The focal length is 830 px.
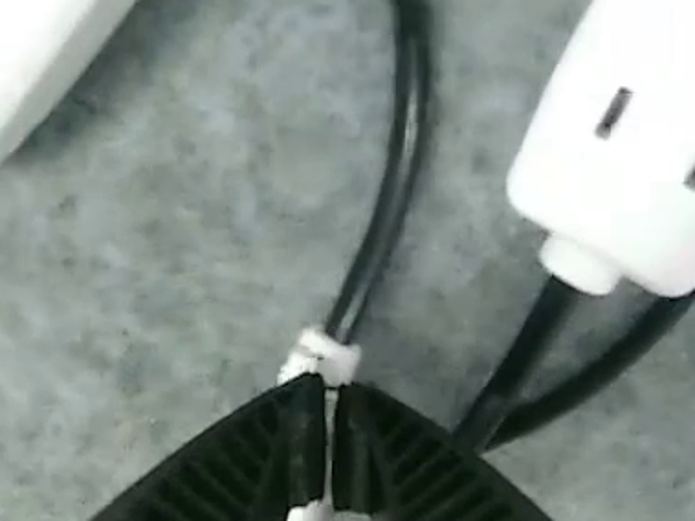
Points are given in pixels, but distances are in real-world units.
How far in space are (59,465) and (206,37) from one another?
79 millimetres

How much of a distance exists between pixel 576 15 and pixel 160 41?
6.1 cm

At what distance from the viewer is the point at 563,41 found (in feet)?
0.40

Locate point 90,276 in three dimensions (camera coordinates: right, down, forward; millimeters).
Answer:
(-41, 3, 135)

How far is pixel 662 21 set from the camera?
101 millimetres

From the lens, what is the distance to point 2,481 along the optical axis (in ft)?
0.49

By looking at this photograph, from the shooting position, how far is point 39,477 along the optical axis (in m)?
0.15

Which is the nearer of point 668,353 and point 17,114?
point 17,114

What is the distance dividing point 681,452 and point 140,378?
0.318 ft

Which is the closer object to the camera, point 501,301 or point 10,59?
point 10,59

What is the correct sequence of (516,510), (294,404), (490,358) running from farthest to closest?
(490,358)
(294,404)
(516,510)

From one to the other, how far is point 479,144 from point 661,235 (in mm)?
32

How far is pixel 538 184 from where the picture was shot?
0.368ft

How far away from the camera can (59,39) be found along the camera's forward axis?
0.360ft

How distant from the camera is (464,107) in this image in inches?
4.95

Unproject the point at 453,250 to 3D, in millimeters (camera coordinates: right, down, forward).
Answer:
(17, -2, 134)

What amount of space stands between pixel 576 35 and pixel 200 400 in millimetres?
85

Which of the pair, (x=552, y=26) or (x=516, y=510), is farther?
(x=552, y=26)

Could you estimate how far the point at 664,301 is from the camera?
0.14 m

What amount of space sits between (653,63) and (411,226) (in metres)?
0.04

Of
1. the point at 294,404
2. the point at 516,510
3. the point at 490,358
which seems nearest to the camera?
the point at 516,510

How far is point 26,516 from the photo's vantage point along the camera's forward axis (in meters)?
0.15

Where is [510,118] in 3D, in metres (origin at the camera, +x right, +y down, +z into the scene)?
(0.025, -0.022, 0.126)
